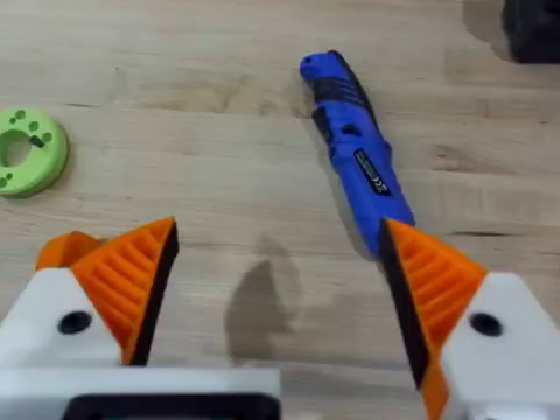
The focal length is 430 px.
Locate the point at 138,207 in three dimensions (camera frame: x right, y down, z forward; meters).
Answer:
(-0.134, -0.003, 0.403)

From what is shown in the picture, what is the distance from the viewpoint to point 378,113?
42.2 centimetres

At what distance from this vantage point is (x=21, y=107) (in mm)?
431

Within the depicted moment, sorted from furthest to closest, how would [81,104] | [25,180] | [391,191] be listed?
[81,104] → [25,180] → [391,191]

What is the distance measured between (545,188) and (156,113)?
380 mm

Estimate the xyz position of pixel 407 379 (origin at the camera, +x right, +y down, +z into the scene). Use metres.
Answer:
(0.108, 0.143, 0.364)

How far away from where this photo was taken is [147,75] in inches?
17.23

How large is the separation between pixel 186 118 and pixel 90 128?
9.6 cm

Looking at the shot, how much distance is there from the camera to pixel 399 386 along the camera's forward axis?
1.189ft

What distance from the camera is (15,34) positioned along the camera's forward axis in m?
0.452

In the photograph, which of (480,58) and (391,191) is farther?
(480,58)

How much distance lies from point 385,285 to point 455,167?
13.3 centimetres

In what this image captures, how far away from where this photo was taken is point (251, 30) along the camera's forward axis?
0.448 m

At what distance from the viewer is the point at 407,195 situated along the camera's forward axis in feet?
1.319

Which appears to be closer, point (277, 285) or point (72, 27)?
point (277, 285)

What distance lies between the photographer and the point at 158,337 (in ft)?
1.229

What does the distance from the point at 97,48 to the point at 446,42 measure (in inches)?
14.36

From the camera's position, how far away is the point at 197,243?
0.394 meters

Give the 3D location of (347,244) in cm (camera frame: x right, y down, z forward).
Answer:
(6.1, 3.1, 39.2)

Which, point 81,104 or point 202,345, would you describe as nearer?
point 202,345

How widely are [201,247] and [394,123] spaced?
223 millimetres

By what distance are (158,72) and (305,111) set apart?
6.21 inches

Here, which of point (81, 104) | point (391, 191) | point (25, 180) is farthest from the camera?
point (81, 104)
